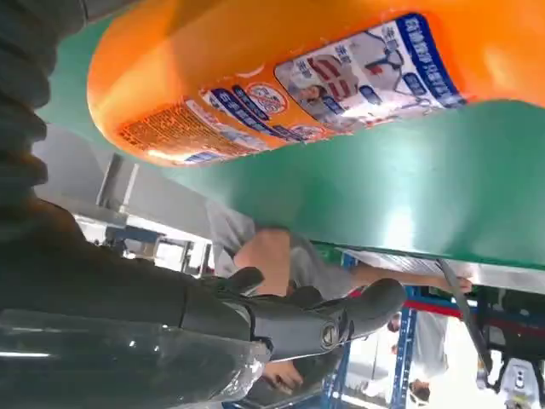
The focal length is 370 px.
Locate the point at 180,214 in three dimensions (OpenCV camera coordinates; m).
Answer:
(-0.349, 0.038, 1.430)

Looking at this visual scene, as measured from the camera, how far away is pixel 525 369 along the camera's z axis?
2.67m

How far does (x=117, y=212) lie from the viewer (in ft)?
4.13

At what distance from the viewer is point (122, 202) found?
4.171ft

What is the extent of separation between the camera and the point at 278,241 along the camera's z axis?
0.85 meters

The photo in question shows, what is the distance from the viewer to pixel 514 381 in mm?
2697

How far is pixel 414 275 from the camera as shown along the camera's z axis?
44.32 inches

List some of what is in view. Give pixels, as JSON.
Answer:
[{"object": "bottle", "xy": [364, 77]}]

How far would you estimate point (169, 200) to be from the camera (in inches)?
55.21

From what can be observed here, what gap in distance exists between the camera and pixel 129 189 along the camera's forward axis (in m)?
1.29
